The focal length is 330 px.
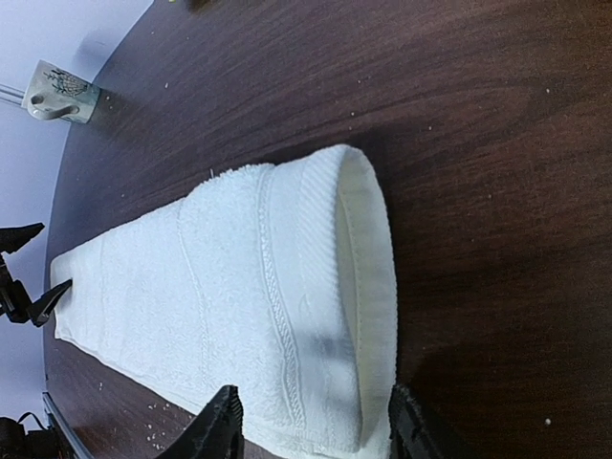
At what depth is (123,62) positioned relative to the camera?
41.3 cm

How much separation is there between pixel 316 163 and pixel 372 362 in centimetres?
6.9

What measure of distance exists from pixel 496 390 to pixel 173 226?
18.0 cm

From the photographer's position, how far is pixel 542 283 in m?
0.080

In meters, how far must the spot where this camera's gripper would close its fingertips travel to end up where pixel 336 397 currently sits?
0.007

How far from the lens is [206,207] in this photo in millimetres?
139

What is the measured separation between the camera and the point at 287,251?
0.102 m

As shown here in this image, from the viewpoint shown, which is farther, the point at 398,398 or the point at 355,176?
the point at 355,176

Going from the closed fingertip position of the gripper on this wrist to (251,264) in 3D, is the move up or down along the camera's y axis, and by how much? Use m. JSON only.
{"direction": "up", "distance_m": 0.041}

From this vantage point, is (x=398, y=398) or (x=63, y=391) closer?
(x=398, y=398)

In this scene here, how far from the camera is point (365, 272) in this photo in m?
0.110

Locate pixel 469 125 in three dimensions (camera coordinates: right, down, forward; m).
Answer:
(0.056, -0.036, 0.102)

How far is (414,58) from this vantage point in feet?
0.389

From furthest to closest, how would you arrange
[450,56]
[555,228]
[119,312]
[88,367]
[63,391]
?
[63,391]
[88,367]
[119,312]
[450,56]
[555,228]

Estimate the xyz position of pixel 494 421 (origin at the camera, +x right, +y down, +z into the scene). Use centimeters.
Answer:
(5.9, 6.2, 7.9)

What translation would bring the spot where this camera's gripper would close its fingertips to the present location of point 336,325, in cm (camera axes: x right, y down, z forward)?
(0.6, -2.6, 0.1)

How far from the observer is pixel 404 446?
7.6 cm

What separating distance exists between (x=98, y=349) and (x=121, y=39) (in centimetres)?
56.7

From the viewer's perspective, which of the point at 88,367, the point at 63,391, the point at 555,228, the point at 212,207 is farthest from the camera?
the point at 63,391

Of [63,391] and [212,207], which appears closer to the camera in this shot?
[212,207]

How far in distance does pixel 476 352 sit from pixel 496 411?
0.022m

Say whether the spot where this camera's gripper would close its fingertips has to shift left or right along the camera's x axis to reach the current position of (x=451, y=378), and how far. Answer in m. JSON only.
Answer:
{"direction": "right", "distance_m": 0.044}

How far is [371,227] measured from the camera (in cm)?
11.1

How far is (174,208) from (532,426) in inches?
7.91

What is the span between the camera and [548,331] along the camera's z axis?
0.076 metres

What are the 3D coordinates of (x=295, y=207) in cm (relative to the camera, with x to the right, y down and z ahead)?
(-0.5, -0.6, 10.0)
